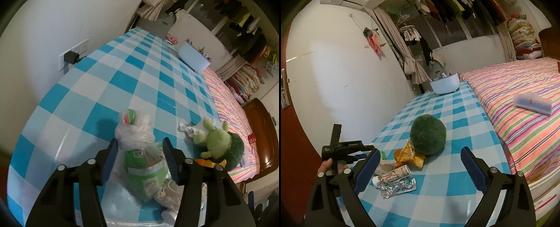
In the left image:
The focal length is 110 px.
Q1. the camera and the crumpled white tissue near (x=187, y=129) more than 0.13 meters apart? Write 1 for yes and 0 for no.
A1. 1

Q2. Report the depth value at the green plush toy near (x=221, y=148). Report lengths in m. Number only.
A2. 0.165

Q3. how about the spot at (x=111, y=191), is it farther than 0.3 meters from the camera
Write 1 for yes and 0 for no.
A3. 0

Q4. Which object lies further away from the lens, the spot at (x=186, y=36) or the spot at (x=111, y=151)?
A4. spot at (x=186, y=36)

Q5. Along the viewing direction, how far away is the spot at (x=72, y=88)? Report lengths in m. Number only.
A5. 0.161

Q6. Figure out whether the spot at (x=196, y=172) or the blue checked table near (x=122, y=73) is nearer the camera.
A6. spot at (x=196, y=172)

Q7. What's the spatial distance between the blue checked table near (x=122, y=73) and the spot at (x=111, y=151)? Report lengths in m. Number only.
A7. 0.200

